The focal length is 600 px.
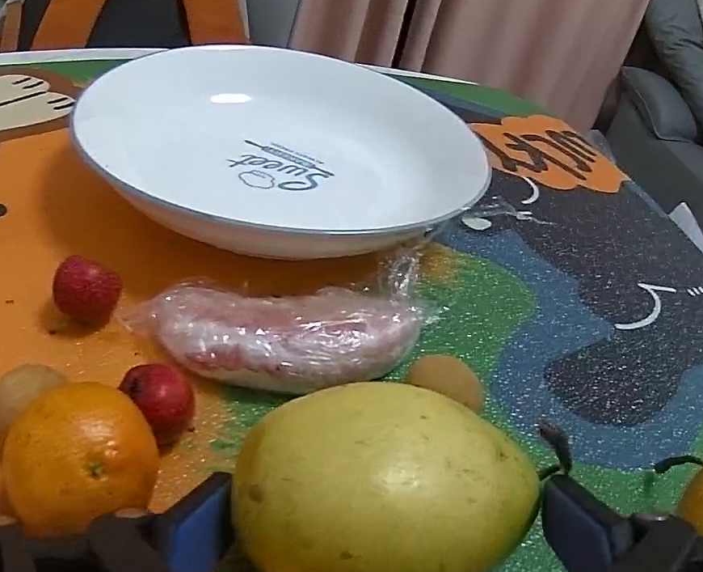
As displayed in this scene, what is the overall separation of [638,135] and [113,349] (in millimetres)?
2006

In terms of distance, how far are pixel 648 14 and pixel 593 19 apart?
0.982 ft

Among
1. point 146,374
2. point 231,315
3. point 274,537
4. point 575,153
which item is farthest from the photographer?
point 575,153

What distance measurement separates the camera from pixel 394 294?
0.742 ft

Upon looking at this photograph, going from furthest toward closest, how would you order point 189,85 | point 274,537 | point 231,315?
point 189,85 → point 231,315 → point 274,537

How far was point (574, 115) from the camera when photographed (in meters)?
1.988

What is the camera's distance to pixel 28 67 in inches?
15.16

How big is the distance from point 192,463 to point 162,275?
0.297 feet

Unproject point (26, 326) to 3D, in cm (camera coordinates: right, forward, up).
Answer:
(-12.3, 20.2, -1.3)

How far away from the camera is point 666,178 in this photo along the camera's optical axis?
1.707m

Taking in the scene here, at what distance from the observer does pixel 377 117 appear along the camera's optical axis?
0.351 m

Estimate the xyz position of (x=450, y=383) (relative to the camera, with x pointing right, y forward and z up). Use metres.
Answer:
(0.033, 0.195, -0.032)

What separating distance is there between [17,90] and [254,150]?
192 mm

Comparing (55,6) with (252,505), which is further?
(55,6)

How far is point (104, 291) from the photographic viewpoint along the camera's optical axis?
203 mm

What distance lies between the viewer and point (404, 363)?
22.9cm

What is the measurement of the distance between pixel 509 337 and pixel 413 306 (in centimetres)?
5.8

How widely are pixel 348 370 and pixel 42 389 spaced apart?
100 mm

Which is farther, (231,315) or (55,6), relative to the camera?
(55,6)

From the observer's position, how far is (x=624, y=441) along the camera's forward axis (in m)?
0.221

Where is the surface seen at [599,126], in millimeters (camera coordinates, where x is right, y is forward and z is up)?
(912, 2054, 611)

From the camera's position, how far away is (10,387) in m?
0.154

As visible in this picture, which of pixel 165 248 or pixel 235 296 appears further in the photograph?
pixel 165 248
